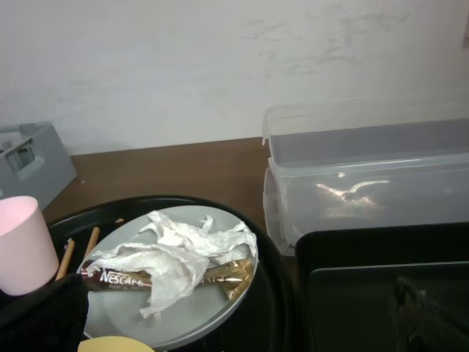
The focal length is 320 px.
How much space is there between your fingertips and the cup @ (1, 238), in centimetres? Round it.
Answer: Distance is 29cm.
